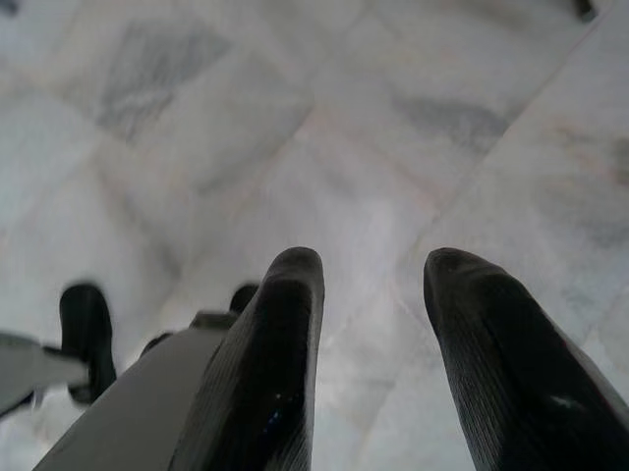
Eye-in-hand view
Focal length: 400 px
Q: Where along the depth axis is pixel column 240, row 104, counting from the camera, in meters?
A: 0.679 meters
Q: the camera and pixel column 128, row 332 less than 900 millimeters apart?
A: yep
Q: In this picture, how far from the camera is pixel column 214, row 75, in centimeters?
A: 68.4 centimeters
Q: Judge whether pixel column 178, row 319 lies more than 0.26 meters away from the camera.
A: yep
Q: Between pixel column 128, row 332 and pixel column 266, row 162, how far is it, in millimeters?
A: 359 millimeters
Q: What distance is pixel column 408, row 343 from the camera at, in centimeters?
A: 65.3 centimeters
